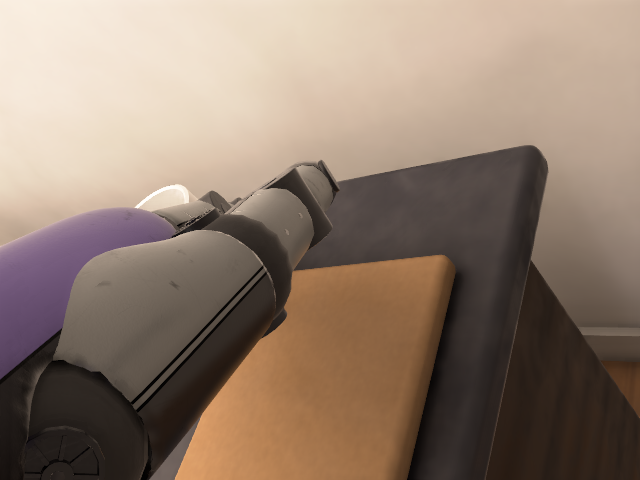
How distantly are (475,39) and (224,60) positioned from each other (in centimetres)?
31.8

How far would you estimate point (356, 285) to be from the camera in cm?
38.6

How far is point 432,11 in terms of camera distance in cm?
60.6

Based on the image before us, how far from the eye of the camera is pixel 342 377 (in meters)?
0.347

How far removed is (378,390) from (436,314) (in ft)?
0.175

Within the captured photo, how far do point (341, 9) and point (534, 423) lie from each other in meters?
0.445

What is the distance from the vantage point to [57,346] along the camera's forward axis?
4.93 inches

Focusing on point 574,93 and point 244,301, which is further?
point 574,93

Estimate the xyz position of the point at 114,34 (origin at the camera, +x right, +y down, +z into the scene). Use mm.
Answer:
(-270, -270, 801)

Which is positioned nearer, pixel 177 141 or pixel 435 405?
pixel 435 405

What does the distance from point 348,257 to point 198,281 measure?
0.934ft

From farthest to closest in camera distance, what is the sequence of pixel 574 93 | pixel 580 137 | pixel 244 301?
1. pixel 580 137
2. pixel 574 93
3. pixel 244 301

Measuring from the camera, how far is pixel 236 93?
2.677ft

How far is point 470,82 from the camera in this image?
66.4 centimetres

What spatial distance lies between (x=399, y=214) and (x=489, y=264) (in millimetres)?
92

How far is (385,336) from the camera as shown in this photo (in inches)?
13.63

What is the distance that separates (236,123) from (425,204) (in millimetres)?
510

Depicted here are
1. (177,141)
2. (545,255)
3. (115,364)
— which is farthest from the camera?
(177,141)

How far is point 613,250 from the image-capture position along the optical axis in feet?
2.689

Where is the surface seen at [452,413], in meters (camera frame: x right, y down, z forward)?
(0.068, 0.089, 0.312)

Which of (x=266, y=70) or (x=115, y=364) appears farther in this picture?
(x=266, y=70)

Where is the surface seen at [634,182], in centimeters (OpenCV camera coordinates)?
(36.3, -6.6, 70.4)

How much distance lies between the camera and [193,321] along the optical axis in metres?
0.147
